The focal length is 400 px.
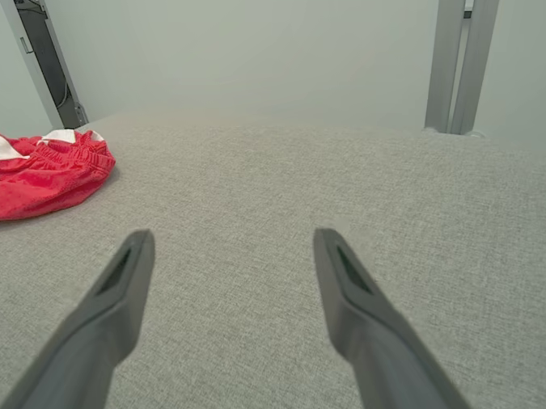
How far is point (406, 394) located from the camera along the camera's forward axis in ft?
0.221

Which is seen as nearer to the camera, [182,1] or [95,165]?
[95,165]

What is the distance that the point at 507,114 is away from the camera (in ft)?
2.248

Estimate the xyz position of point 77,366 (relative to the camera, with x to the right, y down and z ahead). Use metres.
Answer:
(-0.034, 0.028, 0.065)

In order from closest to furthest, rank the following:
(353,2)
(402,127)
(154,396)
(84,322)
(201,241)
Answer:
(84,322)
(154,396)
(201,241)
(353,2)
(402,127)

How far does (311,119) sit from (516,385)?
2.317 feet

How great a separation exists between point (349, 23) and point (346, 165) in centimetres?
44.3

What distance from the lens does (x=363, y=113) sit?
2.605 feet

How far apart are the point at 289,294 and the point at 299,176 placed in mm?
144

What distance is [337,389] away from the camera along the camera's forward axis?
0.660 feet

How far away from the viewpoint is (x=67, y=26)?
1037 mm

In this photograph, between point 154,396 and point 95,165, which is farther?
point 95,165

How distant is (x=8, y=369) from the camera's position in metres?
0.232

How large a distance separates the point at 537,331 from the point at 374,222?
0.116 m

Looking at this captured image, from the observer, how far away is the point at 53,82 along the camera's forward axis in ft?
3.662

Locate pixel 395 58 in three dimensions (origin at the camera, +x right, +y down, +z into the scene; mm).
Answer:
(207, -248, 714)

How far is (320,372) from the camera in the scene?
209mm

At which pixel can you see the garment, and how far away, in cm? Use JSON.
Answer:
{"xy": [4, 187], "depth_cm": 35.3}
